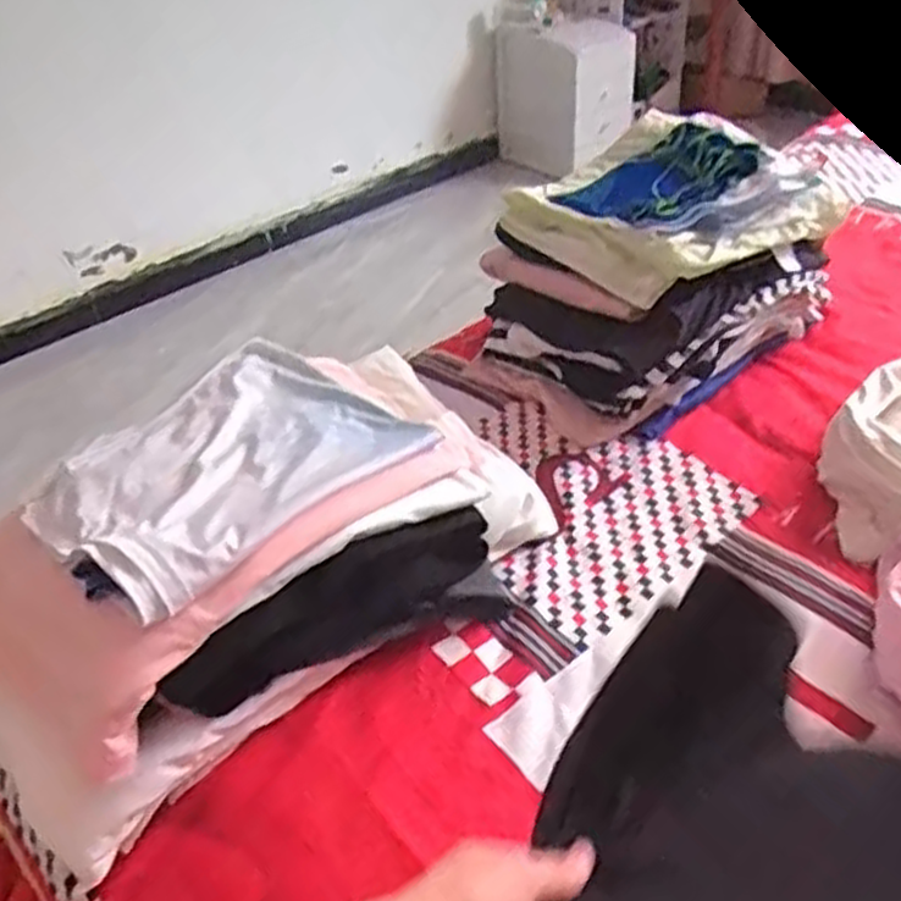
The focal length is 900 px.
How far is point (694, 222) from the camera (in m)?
1.029
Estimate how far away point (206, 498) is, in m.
0.732
